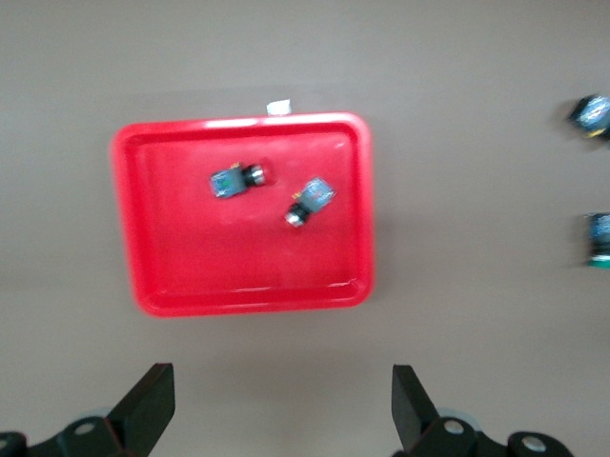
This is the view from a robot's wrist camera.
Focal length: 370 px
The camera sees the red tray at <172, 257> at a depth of 526 millimeters.
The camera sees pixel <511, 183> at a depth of 517 millimeters.
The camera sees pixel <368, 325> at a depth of 555 millimeters.
